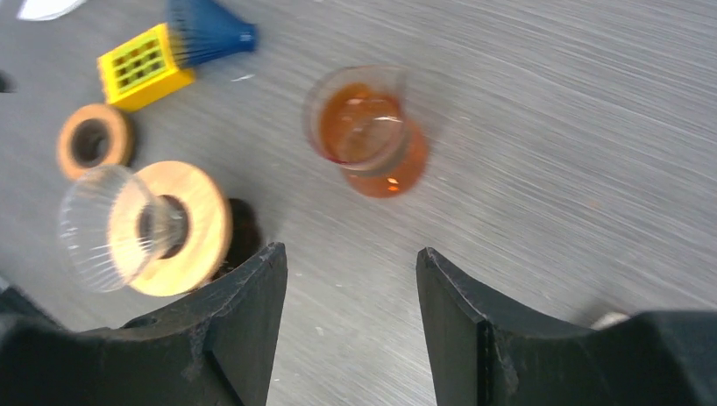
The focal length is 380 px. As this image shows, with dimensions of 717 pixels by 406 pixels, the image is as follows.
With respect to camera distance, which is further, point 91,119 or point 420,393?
point 91,119

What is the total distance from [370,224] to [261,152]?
148 mm

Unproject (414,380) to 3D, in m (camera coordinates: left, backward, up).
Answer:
(-0.054, -0.361, -0.170)

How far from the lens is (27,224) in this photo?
1.615ft

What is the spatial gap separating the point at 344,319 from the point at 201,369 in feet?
1.073

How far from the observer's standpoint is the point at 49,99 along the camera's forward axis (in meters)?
0.507

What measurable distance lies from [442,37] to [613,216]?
0.780 feet

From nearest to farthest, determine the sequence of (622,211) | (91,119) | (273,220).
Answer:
(622,211), (273,220), (91,119)

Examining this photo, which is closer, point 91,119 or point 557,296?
point 557,296

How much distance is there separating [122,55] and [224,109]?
0.451 ft

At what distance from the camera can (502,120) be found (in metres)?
0.369

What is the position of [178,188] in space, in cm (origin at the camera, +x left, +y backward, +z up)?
(15.8, -33.3, 1.3)

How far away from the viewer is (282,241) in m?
0.407

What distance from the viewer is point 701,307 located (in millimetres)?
314

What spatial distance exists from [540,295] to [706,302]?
130 millimetres

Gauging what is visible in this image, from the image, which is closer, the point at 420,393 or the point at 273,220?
the point at 420,393

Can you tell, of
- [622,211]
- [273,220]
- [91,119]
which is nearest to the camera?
[622,211]

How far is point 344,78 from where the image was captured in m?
0.285

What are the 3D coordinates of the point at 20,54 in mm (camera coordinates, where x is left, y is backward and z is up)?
(472, -528, 207)

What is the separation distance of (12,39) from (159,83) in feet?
0.956

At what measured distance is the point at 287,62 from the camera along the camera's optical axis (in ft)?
1.409

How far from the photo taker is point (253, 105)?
1.423 feet

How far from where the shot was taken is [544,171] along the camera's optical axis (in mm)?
355
